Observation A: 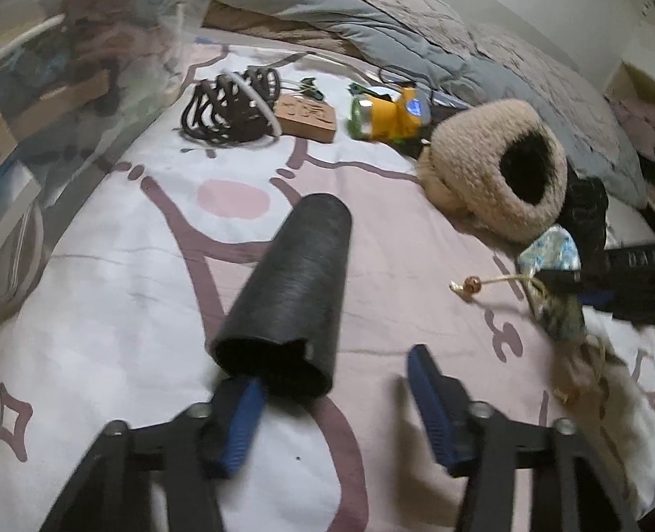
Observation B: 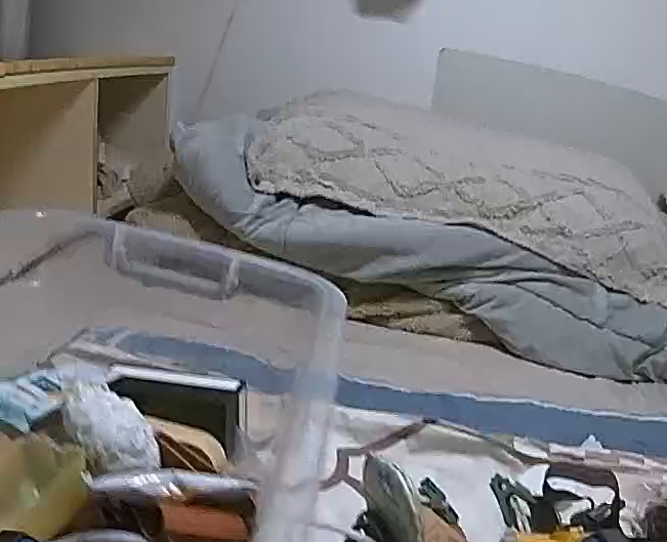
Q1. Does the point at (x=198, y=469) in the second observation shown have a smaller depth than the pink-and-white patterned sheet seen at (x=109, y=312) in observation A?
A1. No.

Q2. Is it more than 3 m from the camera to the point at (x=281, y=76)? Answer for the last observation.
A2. No.

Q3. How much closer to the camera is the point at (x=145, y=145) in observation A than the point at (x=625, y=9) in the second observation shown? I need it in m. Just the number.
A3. 0.959

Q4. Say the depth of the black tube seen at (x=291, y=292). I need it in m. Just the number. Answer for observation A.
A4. 0.104

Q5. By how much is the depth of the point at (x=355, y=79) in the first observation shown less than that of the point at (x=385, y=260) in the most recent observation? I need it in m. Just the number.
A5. 0.494

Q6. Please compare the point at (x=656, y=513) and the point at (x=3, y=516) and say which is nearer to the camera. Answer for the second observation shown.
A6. point at (x=3, y=516)

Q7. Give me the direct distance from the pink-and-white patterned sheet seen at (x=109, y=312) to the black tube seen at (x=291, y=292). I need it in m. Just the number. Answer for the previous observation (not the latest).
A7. 0.090

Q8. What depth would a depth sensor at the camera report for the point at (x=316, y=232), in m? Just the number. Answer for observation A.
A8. 0.134

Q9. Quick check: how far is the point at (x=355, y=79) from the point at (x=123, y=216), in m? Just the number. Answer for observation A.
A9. 0.372

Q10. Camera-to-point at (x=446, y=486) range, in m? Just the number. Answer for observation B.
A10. 0.534

